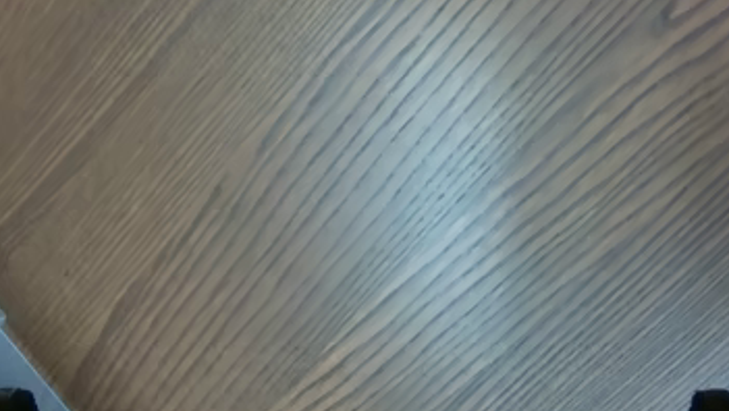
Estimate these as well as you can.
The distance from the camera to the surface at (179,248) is 17 in.
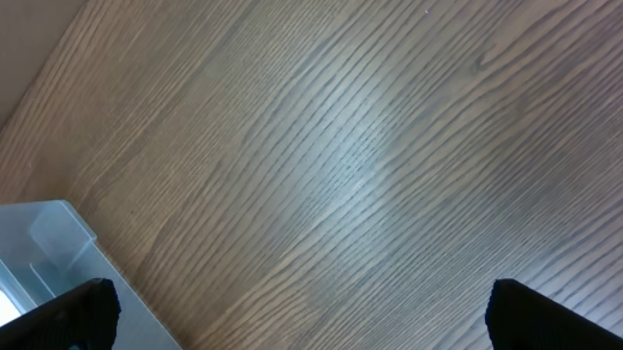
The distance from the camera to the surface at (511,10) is 13 in.
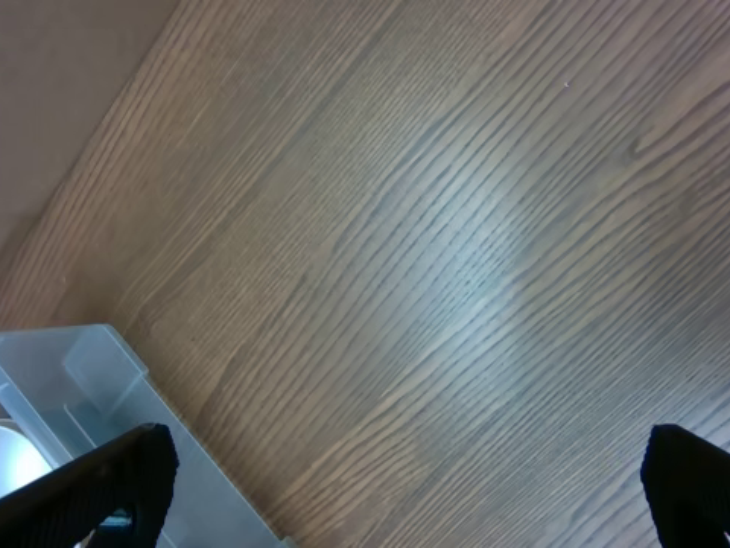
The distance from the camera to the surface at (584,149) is 13 in.
